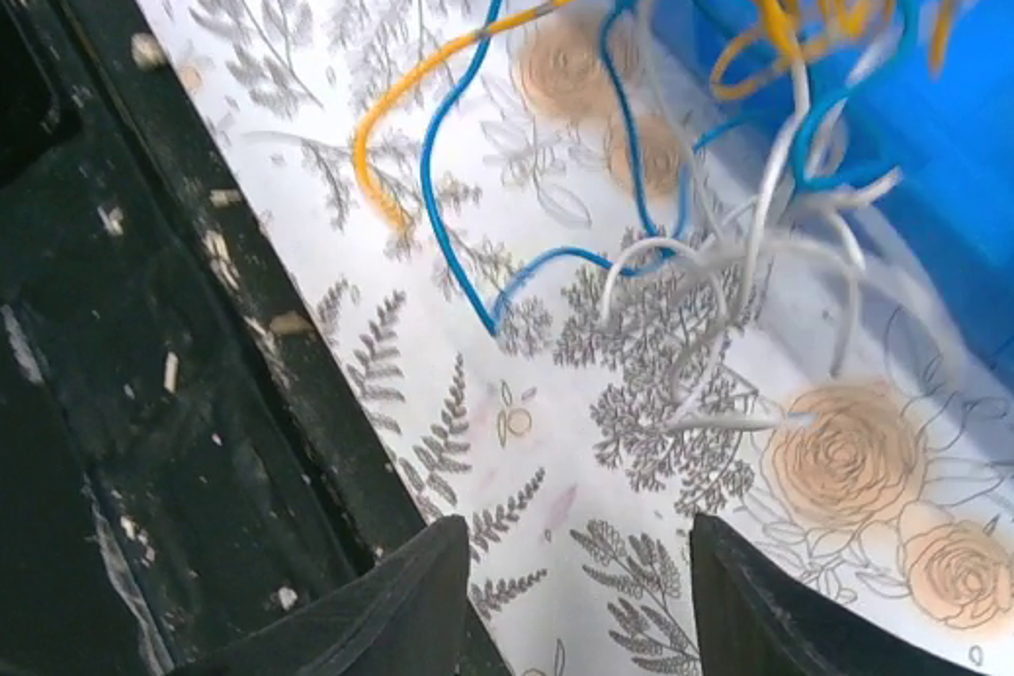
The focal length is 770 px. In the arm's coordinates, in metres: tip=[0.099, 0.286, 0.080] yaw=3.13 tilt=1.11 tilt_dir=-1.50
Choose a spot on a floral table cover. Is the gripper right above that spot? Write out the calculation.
Floral table cover: at (925, 505)
Going straight down, the gripper lands at: (620, 559)
Error right in the image: about 0.081 m
Error up in the image: about 0.013 m
Image right, in the arm's axes = (cos(yaw), sin(yaw)) = (cos(3.13), sin(3.13)) = (-1.000, 0.012)
Image up, in the arm's axes = (-sin(yaw), cos(yaw)) = (-0.012, -1.000)
Move = error right * image right + error up * image up = 0.081 * (-1.000, 0.012) + 0.013 * (-0.012, -1.000) = (-0.081, -0.012) m
Goal = tip + move = (0.099, 0.286) + (-0.081, -0.012) = (0.018, 0.274) m
Distance to move = sqrt((-0.081)^2 + (-0.012)^2) = 0.082 m
Lined up (within 0.02 m)? 0.082 >= 0.02, so no
